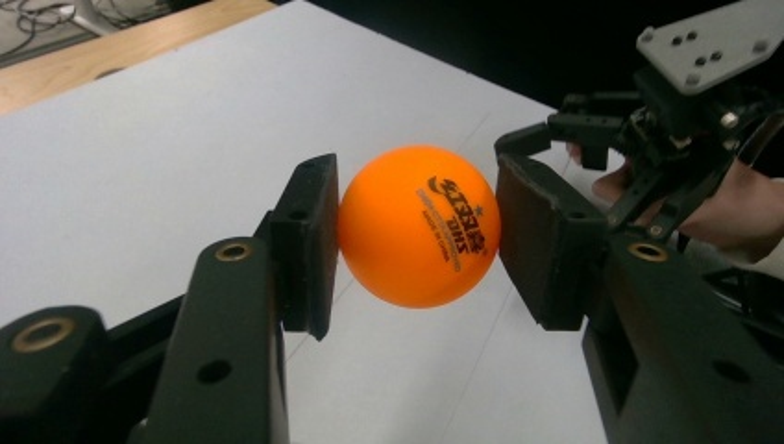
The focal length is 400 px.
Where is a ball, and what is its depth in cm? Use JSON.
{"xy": [418, 224], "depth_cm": 9.8}
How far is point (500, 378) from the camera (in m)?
0.235
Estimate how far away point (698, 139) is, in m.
0.233
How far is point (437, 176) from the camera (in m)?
0.102
